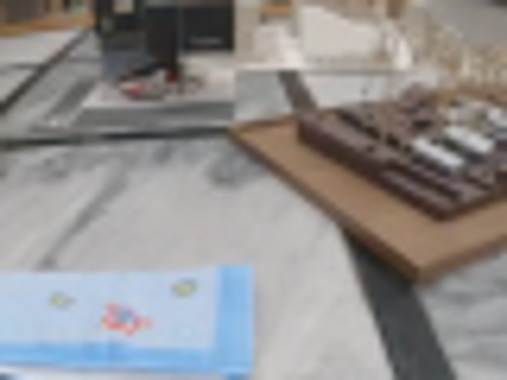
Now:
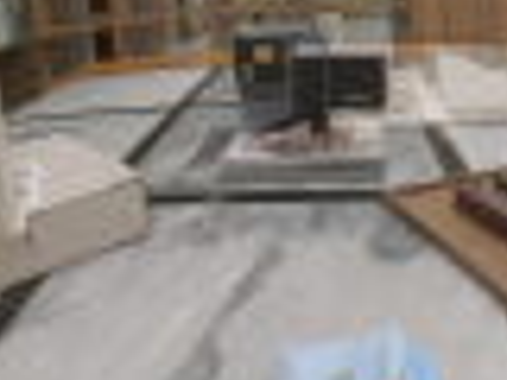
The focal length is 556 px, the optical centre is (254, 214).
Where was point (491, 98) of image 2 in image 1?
[351, 46]
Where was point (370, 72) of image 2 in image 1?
[222, 17]
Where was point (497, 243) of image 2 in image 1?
[336, 169]
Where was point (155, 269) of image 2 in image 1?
[7, 204]
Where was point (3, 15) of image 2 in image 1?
out of view
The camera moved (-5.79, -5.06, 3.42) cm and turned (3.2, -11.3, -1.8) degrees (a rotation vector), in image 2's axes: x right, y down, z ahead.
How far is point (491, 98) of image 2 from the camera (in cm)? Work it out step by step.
In image 1: (351, 46)
Lens distortion: too large to triangulate
Estimated depth ≈ 120.0 cm
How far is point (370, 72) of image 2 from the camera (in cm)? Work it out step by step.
In image 1: (222, 17)
Lens distortion: too large to triangulate
Estimated depth ≈ 88.6 cm
